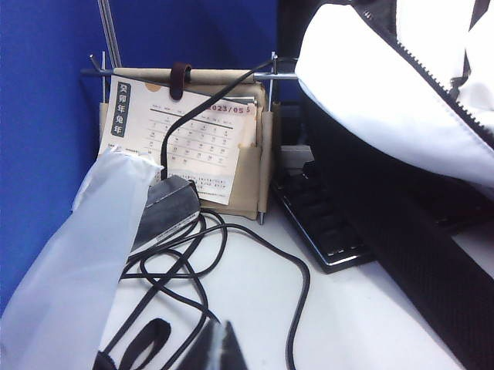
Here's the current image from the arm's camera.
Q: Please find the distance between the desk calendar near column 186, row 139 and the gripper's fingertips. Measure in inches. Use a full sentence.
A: From the fingertips, the distance to the desk calendar near column 186, row 139 comes to 12.8 in.
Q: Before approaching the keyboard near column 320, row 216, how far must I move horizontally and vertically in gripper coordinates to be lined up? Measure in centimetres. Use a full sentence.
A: In the gripper's own frame, pointing the fingers straight at the keyboard near column 320, row 216 calls for a shift of 7.5 cm right and 12.1 cm down.
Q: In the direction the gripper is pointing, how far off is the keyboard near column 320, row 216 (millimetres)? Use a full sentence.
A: Depth-wise, along the approach, the keyboard near column 320, row 216 lies in front of the fingers by 232 mm.
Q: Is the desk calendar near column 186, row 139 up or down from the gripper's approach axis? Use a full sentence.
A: In the gripper's frame, pointing straight at the desk calendar near column 186, row 139 requires the gripper to move down.
